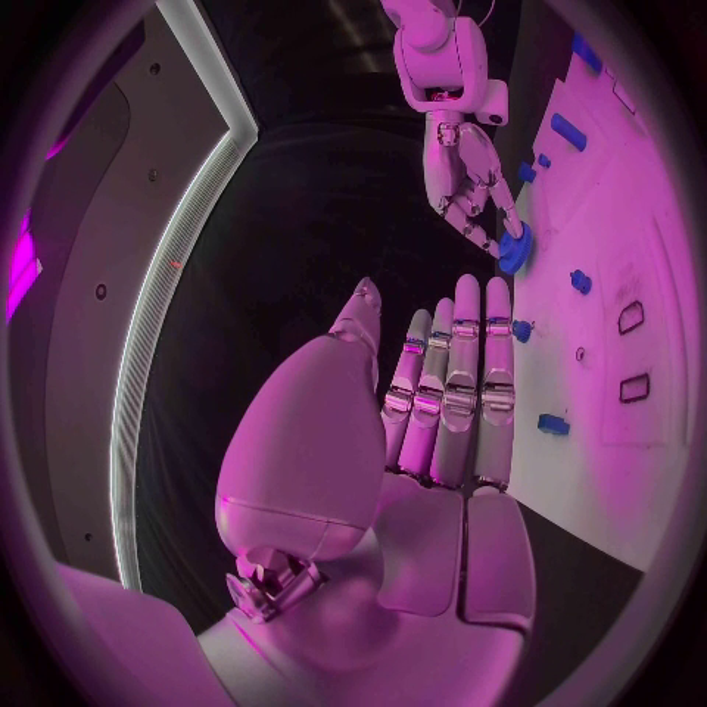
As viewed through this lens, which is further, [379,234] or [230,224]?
[230,224]

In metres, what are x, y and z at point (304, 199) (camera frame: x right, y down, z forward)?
(-0.238, -0.566, 0.787)

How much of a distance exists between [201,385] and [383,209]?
970 millimetres

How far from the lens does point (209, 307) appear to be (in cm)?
78.6

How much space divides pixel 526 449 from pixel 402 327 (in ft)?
1.587

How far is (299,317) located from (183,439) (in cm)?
74.2

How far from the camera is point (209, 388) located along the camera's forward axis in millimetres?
709

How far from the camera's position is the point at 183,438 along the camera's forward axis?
0.694 m

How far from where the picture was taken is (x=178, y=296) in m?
0.862

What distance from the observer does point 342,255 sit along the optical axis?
27.32 inches

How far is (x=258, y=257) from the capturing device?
0.774 metres

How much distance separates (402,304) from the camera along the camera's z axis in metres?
0.622

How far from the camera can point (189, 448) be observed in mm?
680

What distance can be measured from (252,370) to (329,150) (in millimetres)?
945

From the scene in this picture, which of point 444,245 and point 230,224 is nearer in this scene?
point 444,245

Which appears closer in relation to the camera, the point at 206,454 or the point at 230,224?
the point at 206,454

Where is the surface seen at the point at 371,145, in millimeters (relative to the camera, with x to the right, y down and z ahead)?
(77, -842, 788)

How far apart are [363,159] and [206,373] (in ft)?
3.458

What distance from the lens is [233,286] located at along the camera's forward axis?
2.542 ft

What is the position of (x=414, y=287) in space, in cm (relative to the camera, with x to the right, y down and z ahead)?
(18.9, -17.6, 62.4)

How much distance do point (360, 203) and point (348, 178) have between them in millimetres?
155
